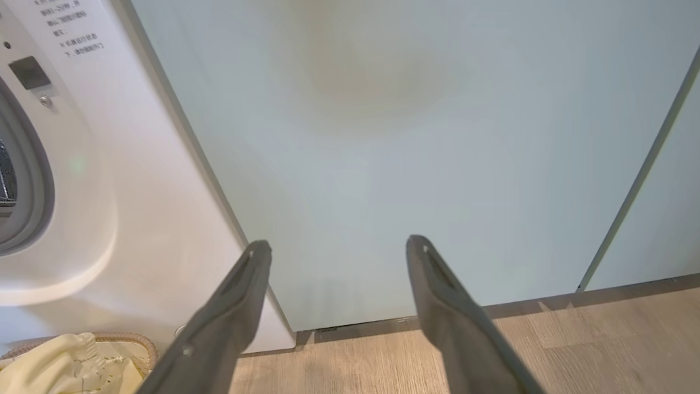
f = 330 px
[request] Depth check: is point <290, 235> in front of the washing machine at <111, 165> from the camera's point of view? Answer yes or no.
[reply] no
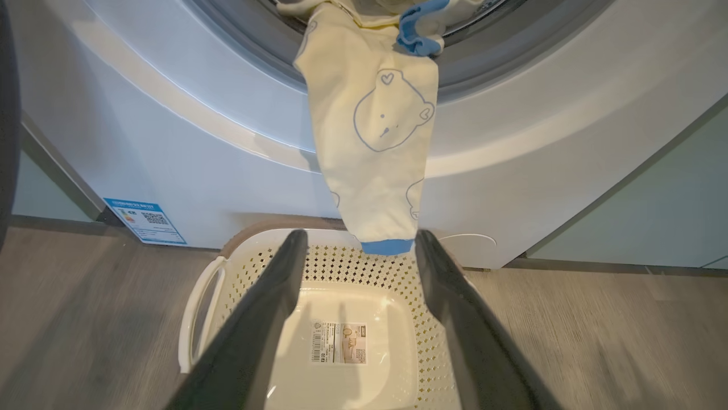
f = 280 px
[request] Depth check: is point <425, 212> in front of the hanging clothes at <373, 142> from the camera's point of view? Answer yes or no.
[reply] no
